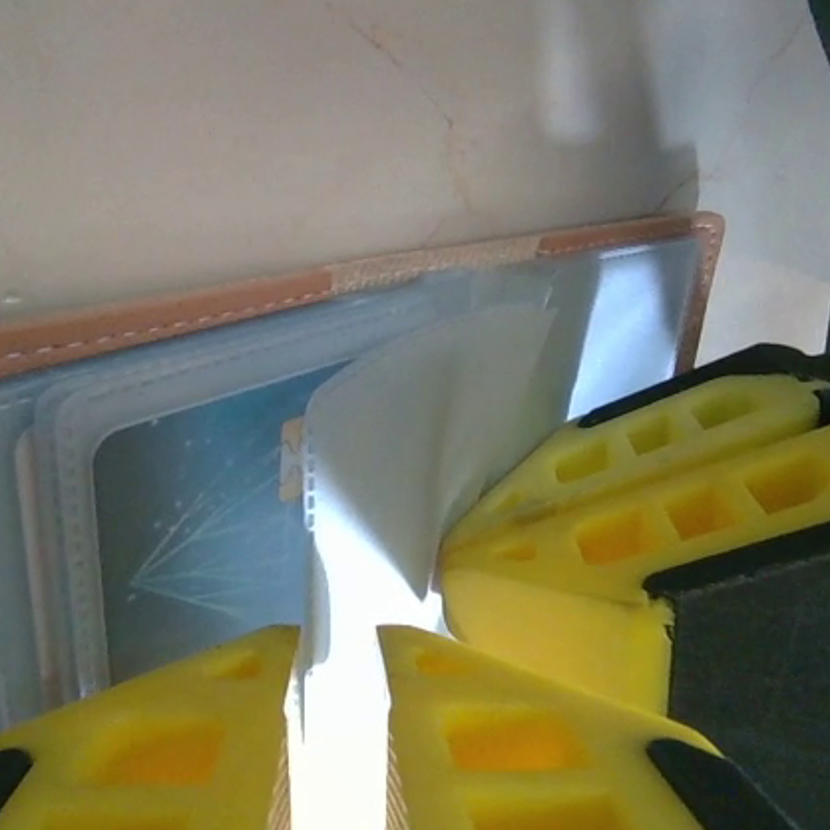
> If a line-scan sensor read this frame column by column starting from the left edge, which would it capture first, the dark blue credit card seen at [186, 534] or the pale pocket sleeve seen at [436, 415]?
The dark blue credit card
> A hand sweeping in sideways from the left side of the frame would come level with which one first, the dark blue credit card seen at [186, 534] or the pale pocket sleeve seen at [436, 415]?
The dark blue credit card
